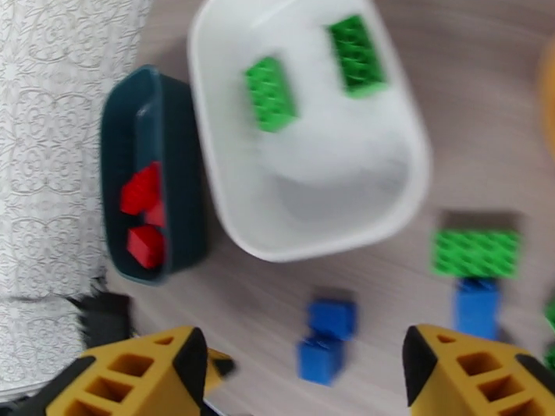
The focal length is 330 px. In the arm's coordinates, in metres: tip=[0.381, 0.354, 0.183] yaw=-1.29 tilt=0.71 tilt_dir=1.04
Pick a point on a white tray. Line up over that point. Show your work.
White tray: pixel (218, 199)
Where the gripper would land: (427, 249)
Offset right in the image ≈ -0.146 m
Offset up in the image ≈ 0.039 m
Image right, in the arm's axes = (cos(yaw), sin(yaw)) = (cos(-1.29), sin(-1.29)) = (0.277, -0.961)
Image up, in the arm's axes = (-sin(yaw), cos(yaw)) = (0.961, 0.277)
Move = offset right · image right + offset up · image up = -0.146 · (0.277, -0.961) + 0.039 · (0.961, 0.277) = (-0.003, 0.151) m
Target = tip + move = (0.381, 0.354) + (-0.003, 0.151) = (0.378, 0.505) m
Distance to move = √((-0.003)² + 0.151²) = 0.151 m
Lined up before moving (within 0.02 m)? 0.151 ≥ 0.02, so no
